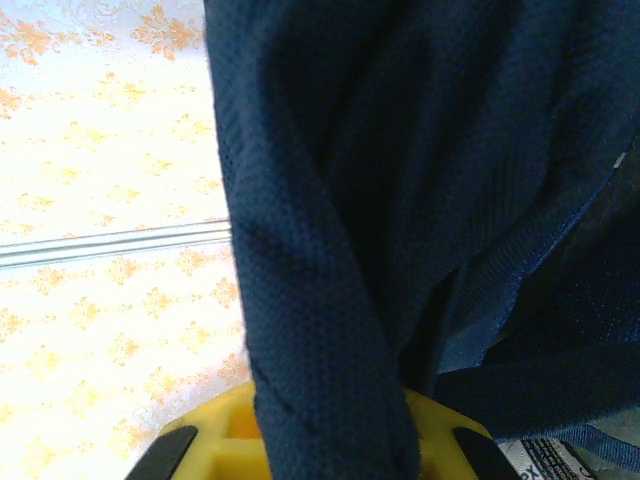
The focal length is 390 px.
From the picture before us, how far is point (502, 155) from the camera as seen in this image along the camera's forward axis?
0.087m

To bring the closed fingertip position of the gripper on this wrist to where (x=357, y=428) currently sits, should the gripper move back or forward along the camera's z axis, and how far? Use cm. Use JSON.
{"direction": "back", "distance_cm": 3.8}

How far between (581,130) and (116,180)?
0.593m

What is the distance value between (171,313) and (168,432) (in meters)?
0.687

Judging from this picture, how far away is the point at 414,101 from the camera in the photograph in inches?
3.08

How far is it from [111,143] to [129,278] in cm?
30.5

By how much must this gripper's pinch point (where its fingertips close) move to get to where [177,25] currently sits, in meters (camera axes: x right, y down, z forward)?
(-0.135, -0.229, 0.263)

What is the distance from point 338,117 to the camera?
7.9 cm

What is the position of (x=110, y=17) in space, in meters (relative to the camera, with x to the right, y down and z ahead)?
(-0.186, -0.191, 0.337)

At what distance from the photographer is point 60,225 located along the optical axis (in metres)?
0.646

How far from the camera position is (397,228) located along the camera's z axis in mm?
81

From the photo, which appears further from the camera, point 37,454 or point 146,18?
point 37,454

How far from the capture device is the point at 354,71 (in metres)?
0.077

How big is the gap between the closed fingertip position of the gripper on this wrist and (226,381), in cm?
63.6

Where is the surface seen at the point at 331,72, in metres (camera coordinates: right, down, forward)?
(0.001, -0.031, 0.075)

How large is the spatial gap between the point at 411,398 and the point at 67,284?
773 mm

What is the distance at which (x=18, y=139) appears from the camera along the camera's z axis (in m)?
0.448

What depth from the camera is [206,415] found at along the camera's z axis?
0.067m

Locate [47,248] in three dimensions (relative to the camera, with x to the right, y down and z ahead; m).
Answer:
(-0.485, 0.021, 0.679)

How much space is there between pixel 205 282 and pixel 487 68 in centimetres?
70.4

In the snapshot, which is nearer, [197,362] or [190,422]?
[190,422]

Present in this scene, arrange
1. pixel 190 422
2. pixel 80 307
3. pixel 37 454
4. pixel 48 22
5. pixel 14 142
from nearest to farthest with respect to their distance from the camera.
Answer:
pixel 190 422 < pixel 48 22 < pixel 14 142 < pixel 37 454 < pixel 80 307

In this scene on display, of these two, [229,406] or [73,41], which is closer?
[229,406]

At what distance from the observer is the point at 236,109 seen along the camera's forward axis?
0.070 m

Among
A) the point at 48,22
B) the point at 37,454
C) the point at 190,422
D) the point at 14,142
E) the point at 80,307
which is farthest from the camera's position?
the point at 80,307

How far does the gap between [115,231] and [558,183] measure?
2.443 ft

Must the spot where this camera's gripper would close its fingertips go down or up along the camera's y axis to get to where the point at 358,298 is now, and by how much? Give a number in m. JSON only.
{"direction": "up", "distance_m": 0.026}
